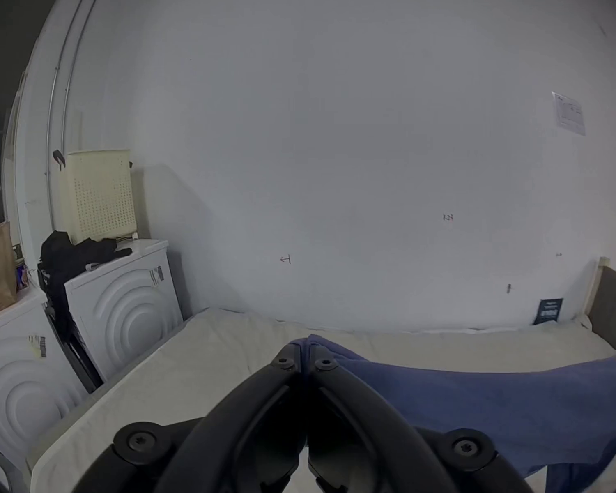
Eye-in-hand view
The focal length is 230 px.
Tell me how far into the scene the point at (325, 118) sits, measured from the camera. Measure in mm. Format: JSON
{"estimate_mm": 785}
What's the length of the vector from the point at (394, 222) to the point at (209, 78)? Measure in mm. Format: JSON
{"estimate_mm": 1046}
What's nearer the camera in this picture, the point at (468, 220) or the point at (231, 126)? Format: JSON
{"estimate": "point at (468, 220)"}
